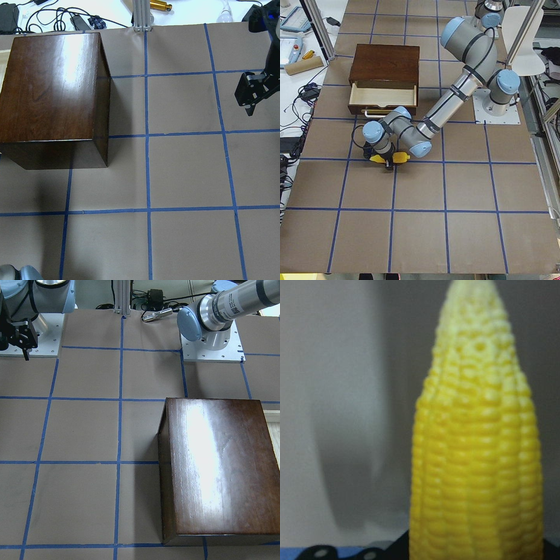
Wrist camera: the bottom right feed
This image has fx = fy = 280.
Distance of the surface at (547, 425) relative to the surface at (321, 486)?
About 112 millimetres

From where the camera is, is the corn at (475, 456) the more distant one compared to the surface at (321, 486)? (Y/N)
N

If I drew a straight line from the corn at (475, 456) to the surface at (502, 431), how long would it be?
About 11 millimetres

